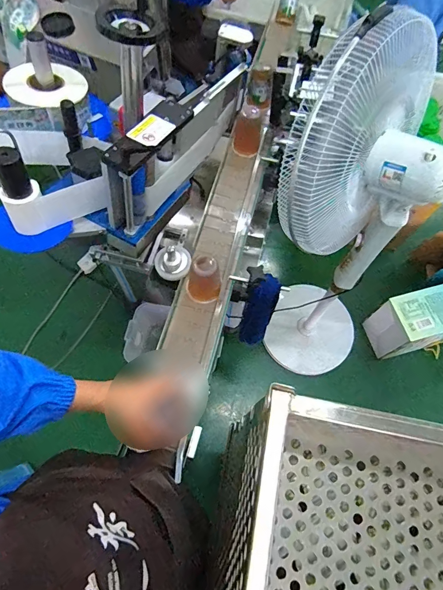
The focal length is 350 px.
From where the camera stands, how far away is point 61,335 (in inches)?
64.84

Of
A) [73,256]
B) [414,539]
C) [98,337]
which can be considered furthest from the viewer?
[73,256]

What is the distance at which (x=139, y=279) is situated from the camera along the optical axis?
5.176 feet

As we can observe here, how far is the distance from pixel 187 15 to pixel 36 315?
67.22 inches

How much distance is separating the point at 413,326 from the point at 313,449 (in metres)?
1.135

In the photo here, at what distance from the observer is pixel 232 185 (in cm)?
101.4

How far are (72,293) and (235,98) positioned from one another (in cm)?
118.0

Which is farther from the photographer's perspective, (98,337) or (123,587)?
(98,337)

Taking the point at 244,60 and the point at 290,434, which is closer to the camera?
the point at 290,434

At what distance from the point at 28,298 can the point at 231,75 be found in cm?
176.5

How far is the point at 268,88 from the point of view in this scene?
108.6 cm

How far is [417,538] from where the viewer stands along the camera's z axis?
45.6 centimetres

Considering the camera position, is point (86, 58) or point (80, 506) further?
point (86, 58)

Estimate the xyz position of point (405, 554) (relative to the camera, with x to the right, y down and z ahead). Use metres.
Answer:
(0.235, 0.331, 0.446)

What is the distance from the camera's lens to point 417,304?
4.697 feet

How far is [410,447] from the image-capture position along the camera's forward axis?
1.584 ft

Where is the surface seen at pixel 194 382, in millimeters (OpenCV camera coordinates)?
(-59, 196, 782)

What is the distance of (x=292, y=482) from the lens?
0.466 meters

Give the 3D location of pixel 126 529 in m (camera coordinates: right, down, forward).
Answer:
(-0.111, 0.273, 0.410)

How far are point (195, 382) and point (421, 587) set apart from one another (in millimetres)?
494

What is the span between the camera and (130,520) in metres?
0.423

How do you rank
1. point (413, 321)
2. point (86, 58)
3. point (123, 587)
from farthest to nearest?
point (413, 321) > point (86, 58) > point (123, 587)

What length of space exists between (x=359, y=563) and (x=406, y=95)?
31.71 inches
